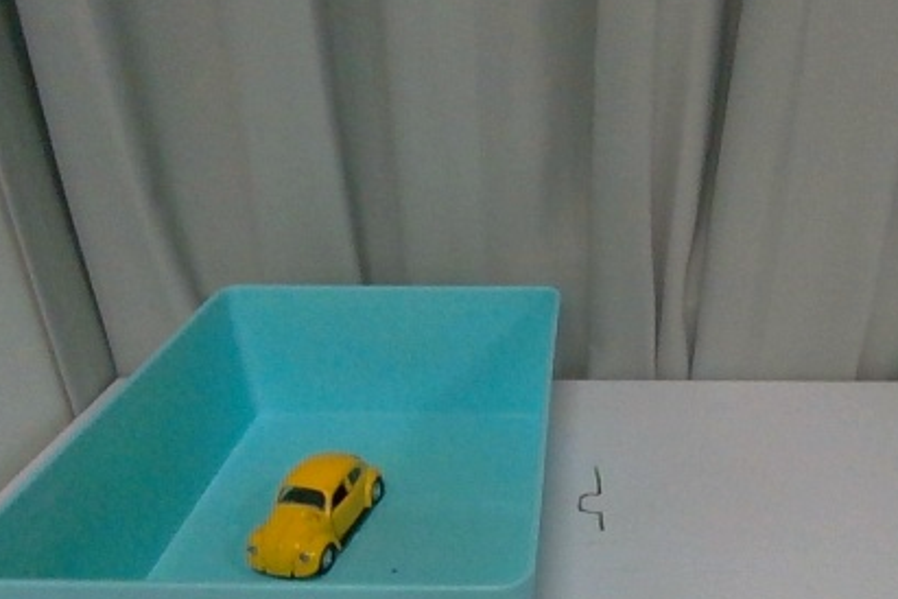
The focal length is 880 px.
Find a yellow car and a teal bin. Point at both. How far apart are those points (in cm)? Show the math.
Yellow car: at (328, 495), depth: about 48.1 cm
Teal bin: at (101, 541), depth: about 44.4 cm
Offset in the image plane: about 10.9 cm
Depth offset = 48.1 - 44.4 = 3.7 cm
Distance = sqrt(offset in the image plane^2 + depth offset^2) = sqrt(10.9^2 + 3.7^2) = 11.5 cm
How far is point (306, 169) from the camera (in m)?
0.564
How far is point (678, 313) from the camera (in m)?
0.606
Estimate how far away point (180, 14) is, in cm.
53.0
